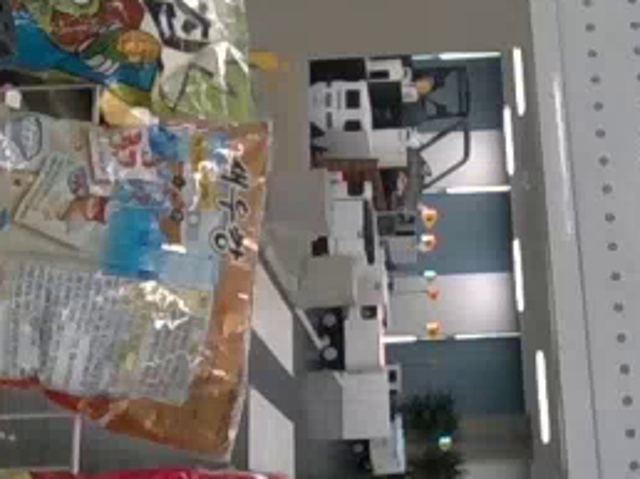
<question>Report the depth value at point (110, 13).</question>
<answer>Point (110, 13) sits about 50.3 centimetres away.</answer>
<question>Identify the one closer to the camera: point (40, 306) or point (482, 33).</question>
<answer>That's point (40, 306).</answer>
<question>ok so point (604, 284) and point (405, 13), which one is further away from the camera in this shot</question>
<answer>Point (405, 13) is more distant.</answer>
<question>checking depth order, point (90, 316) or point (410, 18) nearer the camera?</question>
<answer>Closer: point (90, 316)</answer>
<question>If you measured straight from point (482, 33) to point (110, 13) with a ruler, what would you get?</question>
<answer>Close to 206.3 centimetres.</answer>
